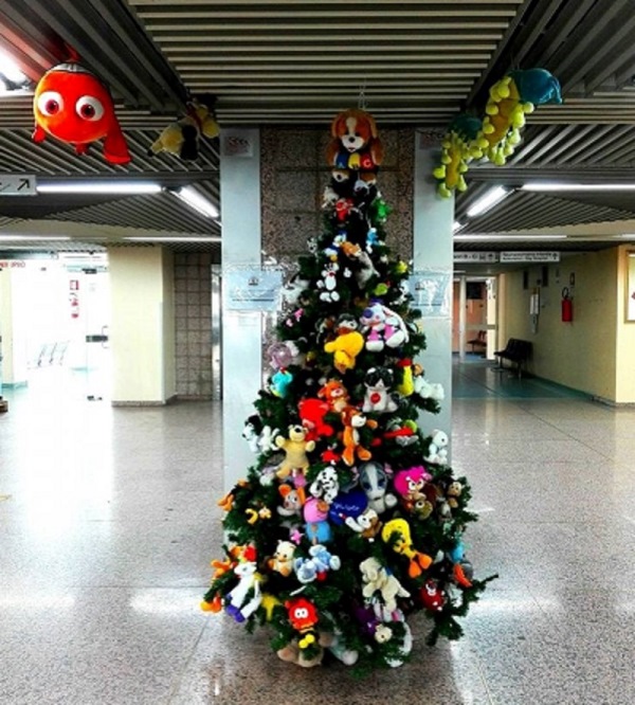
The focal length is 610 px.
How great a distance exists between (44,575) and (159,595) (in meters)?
0.72

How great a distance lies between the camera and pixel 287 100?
9.90 ft

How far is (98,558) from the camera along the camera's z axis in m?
3.55

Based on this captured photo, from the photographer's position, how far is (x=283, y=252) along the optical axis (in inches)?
133

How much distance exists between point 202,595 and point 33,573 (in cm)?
102

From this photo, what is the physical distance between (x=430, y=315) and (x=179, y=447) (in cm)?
390

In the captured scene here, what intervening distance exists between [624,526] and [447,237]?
91.3 inches

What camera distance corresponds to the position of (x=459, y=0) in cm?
213

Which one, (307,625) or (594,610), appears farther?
(594,610)

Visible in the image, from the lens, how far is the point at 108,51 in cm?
254

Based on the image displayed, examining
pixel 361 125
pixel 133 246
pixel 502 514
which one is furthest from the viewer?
pixel 133 246

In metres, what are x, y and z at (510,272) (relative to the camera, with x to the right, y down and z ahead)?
(4.54, -1.88, 14.25)

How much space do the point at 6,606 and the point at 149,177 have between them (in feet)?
9.97

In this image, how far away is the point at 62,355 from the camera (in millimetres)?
17469

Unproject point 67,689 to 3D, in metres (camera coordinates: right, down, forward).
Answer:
(-0.95, 1.28, 2.31)

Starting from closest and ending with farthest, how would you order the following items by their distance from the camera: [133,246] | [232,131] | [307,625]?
[307,625] < [232,131] < [133,246]

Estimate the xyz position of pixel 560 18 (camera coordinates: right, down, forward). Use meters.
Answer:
(0.95, -1.31, 2.38)

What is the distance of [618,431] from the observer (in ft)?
23.5

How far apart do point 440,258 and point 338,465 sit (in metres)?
1.50

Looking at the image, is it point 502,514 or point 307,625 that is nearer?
point 307,625

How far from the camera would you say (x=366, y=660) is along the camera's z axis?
7.64 feet

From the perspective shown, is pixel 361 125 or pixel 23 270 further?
pixel 23 270

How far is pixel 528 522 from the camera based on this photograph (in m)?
4.11
